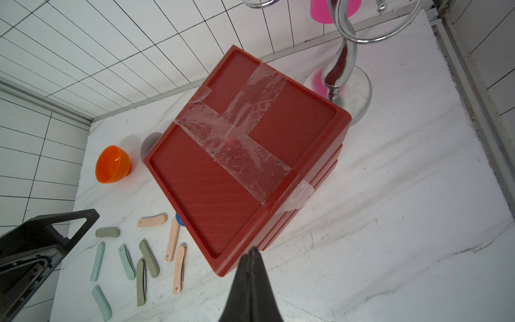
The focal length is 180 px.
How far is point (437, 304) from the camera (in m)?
0.278
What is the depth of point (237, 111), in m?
0.225
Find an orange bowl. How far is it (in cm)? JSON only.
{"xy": [113, 167], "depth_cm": 58.5}
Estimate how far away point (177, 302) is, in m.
0.422
